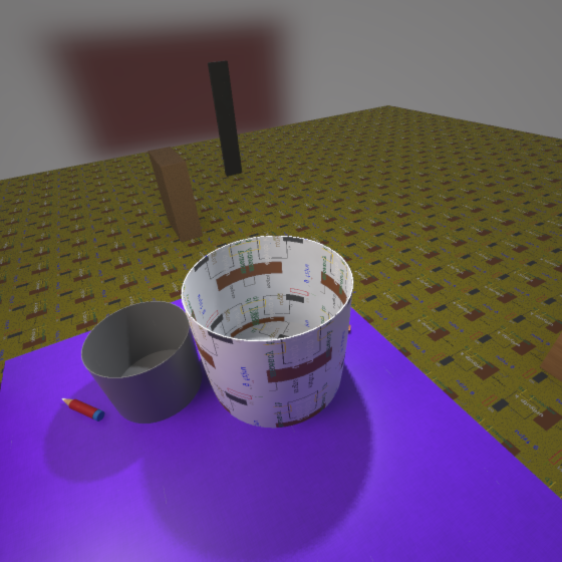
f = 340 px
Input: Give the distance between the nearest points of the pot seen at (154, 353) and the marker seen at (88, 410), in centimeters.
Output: 1.7
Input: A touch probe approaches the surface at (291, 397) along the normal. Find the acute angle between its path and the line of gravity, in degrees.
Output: 88
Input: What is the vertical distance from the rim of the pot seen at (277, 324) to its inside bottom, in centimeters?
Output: 20.8
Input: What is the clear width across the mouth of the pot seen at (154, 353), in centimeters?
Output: 16.5
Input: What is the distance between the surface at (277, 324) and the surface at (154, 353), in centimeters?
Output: 25.7
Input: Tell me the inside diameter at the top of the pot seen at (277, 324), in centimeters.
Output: 25.3
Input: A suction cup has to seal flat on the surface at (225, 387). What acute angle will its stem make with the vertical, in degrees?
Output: 88
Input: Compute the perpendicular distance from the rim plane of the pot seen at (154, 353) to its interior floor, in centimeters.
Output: 12.5
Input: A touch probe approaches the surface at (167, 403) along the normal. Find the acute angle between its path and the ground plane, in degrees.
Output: 2
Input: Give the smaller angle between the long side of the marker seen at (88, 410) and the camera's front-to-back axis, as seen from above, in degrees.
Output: 64
